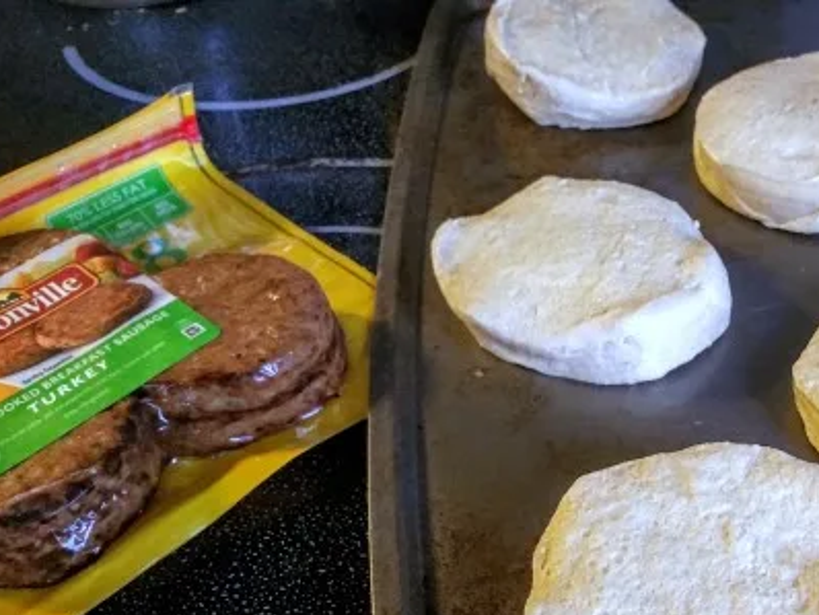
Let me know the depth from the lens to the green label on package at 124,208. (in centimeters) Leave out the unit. 46.7
